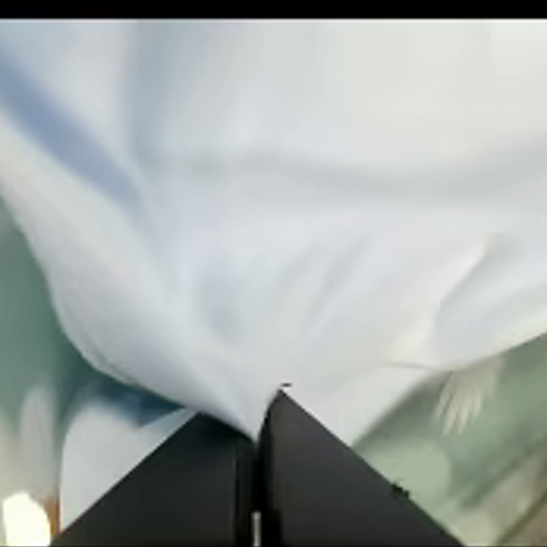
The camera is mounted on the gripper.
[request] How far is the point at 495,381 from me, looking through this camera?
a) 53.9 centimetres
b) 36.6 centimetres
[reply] a)
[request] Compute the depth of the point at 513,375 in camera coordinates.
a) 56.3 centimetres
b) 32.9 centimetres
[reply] a)
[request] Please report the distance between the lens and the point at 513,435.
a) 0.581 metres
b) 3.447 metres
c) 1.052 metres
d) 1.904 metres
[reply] a)
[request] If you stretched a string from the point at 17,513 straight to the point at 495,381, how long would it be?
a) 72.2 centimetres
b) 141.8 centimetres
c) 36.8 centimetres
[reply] c)
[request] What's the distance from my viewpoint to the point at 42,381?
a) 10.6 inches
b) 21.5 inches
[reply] a)
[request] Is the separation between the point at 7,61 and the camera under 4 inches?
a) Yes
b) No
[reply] b)
